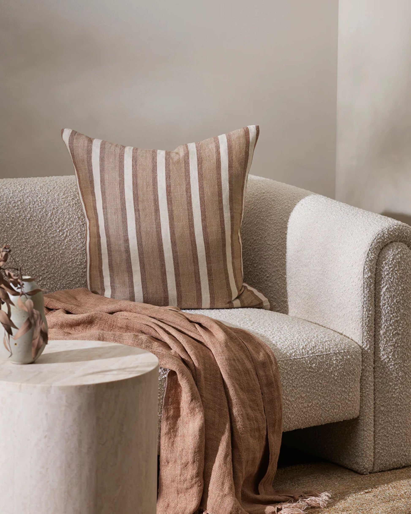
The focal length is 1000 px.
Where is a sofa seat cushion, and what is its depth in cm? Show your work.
Location: (302, 365)
Opposite edges: (189, 310), (359, 402)
Apparent size = √((359 − 189)² + (402 − 310)²) = 193 px
Physical size ≈ 52.0 cm
Distance = focal length × physical size ÷ apparent size = 1000 × 52.0 ÷ 193 = 269.4 cm
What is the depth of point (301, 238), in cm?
298.9
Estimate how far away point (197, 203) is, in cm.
298.1
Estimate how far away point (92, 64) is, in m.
3.684
